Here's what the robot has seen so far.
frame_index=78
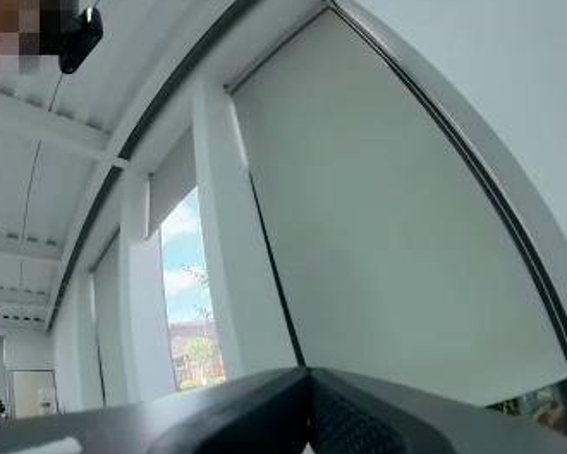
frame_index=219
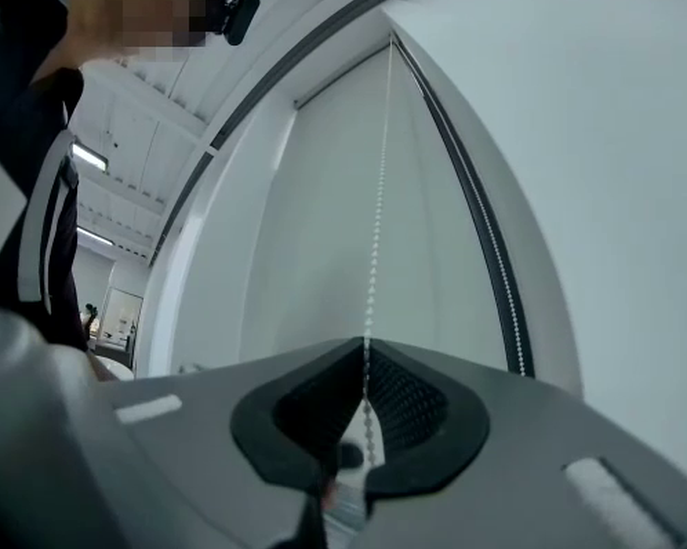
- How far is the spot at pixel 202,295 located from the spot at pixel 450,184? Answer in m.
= 0.73
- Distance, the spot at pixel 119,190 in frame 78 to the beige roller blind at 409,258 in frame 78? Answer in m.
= 2.07
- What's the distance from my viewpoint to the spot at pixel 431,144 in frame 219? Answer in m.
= 0.41
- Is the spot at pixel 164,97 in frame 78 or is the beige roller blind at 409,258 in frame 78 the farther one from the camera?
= spot at pixel 164,97 in frame 78
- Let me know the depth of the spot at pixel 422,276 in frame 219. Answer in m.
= 0.36
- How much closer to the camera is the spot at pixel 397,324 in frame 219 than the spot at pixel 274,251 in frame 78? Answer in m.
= 0.58
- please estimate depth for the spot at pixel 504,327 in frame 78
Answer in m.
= 0.45
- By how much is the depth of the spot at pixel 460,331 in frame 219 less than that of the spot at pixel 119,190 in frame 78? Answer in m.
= 1.58
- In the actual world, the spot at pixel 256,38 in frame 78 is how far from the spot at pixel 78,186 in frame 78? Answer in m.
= 1.90
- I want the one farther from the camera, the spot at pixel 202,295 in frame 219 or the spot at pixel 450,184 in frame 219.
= spot at pixel 202,295 in frame 219
